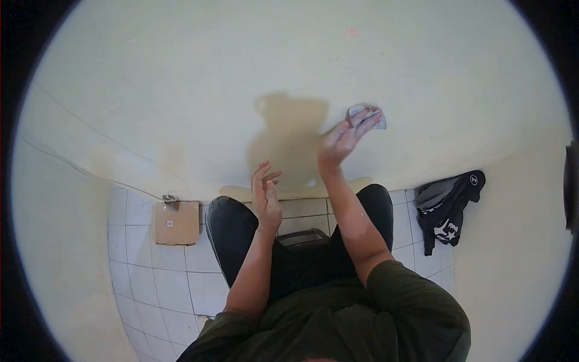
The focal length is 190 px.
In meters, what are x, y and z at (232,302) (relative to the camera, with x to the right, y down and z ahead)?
(-0.149, 0.279, 0.366)

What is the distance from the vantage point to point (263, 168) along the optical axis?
41.4 cm

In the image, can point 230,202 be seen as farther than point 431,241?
No

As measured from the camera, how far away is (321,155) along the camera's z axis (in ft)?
1.262

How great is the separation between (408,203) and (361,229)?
3.044 ft

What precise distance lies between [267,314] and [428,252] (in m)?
1.202

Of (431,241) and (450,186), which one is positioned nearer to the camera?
(450,186)

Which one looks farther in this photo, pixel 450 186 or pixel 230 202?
pixel 450 186

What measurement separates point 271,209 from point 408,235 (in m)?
1.091

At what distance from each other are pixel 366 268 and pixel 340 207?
0.153 m

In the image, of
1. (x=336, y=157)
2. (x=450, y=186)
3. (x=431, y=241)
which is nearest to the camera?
(x=336, y=157)

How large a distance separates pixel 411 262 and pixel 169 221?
156.2cm

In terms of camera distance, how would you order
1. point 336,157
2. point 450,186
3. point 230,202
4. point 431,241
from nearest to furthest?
point 336,157, point 230,202, point 450,186, point 431,241

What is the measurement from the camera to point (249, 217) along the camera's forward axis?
1.787 feet

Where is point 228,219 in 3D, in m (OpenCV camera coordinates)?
(-0.202, 0.098, 0.537)

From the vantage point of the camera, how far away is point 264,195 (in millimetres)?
405

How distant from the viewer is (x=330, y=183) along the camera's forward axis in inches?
15.91

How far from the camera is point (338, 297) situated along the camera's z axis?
1.010 feet

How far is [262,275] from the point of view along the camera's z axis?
1.263 ft

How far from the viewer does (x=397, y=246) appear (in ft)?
3.564

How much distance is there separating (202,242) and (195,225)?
4.72 inches

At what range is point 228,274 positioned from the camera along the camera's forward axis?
459mm

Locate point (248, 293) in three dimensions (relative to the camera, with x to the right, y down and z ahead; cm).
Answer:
(-10.5, 24.7, 36.8)
